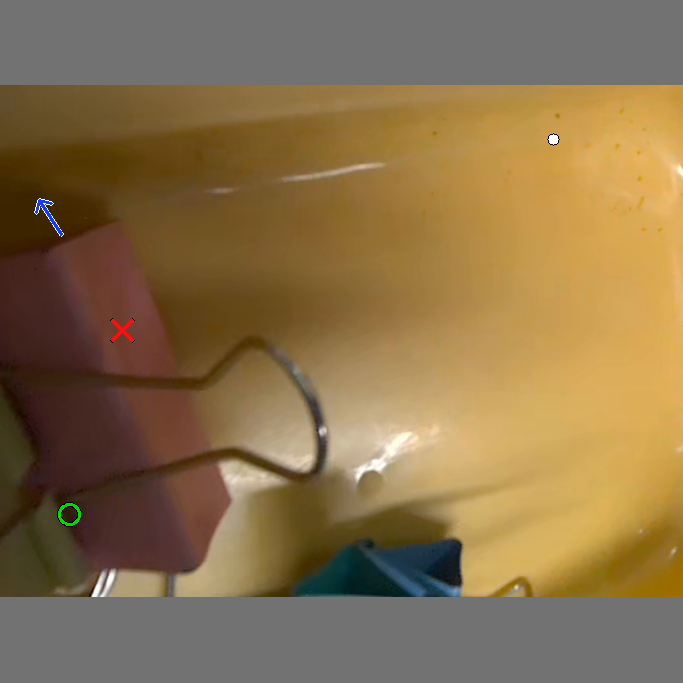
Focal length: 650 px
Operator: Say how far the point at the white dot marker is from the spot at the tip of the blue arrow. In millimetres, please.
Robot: 99 millimeters
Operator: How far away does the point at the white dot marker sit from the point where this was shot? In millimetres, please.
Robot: 139 millimeters
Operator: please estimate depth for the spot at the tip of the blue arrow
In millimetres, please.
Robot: 112 millimeters
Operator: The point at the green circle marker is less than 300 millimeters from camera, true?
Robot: yes
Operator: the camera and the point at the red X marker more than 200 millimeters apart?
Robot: no
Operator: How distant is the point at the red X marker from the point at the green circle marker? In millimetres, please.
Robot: 27 millimeters
